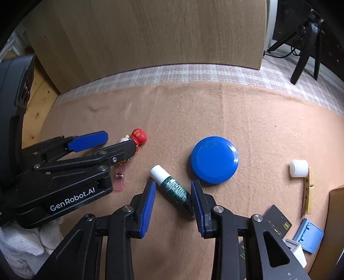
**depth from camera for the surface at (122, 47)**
18.3 centimeters

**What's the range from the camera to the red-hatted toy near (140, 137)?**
15.3 centimeters

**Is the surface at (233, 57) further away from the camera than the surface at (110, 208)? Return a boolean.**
true

